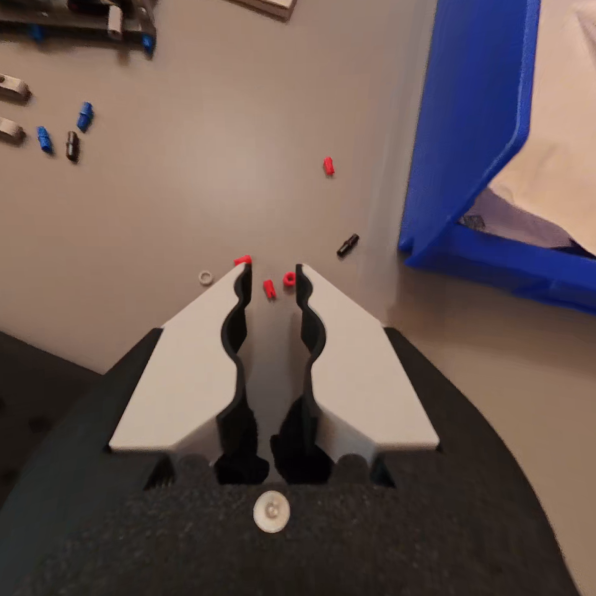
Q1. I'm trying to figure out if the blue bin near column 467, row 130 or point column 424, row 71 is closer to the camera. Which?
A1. the blue bin near column 467, row 130

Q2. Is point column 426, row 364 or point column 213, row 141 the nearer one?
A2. point column 426, row 364

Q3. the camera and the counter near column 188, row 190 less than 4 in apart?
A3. no

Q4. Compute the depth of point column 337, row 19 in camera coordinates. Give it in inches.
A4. around 8.7 in

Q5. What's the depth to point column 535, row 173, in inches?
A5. around 5.6 in

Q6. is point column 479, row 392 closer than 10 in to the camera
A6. yes

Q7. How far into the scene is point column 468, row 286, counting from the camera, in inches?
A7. around 7.8 in

